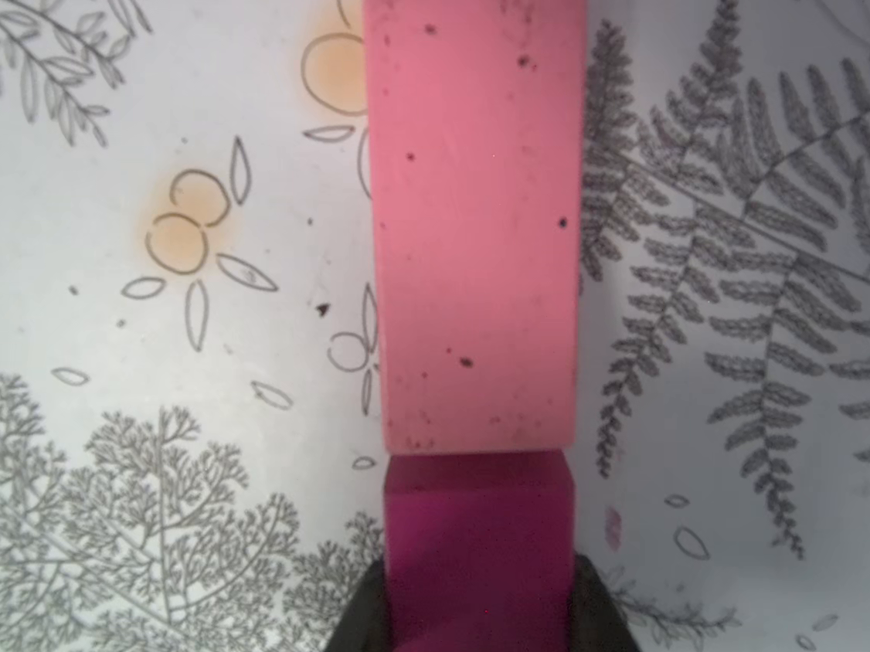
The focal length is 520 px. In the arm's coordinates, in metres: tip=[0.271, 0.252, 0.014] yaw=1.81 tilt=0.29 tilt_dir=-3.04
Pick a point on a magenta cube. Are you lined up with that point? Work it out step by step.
Magenta cube: pixel (476, 565)
Spot straight below the gripper: (477, 588)
Error right in the image: about -0.001 m
Error up in the image: about 0.014 m
Image right, in the arm's axes = (cos(yaw), sin(yaw)) = (cos(1.81), sin(1.81)) = (-0.237, 0.972)
Image up, in the arm's axes = (-sin(yaw), cos(yaw)) = (-0.972, -0.237)
Move = error right * image right + error up * image up = -0.001 * (-0.237, 0.972) + 0.014 * (-0.972, -0.237) = (-0.013, -0.004) m
New position = tip + move = (0.271, 0.252) + (-0.013, -0.004) = (0.258, 0.248) m
Length of the move = sqrt((-0.013)^2 + (-0.004)^2) = 0.014 m
Lined up (within 0.02 m)? 0.014 < 0.02, so yes
